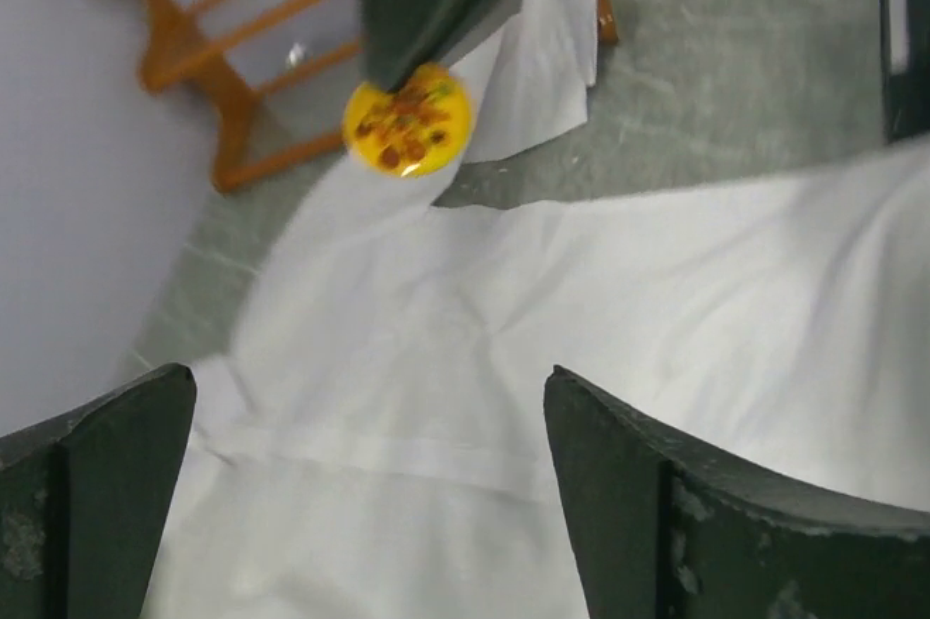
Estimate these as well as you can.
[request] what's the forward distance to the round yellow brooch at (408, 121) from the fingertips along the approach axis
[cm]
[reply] 9.8 cm forward.
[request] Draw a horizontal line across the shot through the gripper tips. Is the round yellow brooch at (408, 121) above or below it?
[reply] The round yellow brooch at (408, 121) appears above the gripper tips in the shot.
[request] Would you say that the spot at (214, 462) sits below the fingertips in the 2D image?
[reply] Yes.
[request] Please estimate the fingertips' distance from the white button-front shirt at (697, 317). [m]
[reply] About 0.312 m from the white button-front shirt at (697, 317).
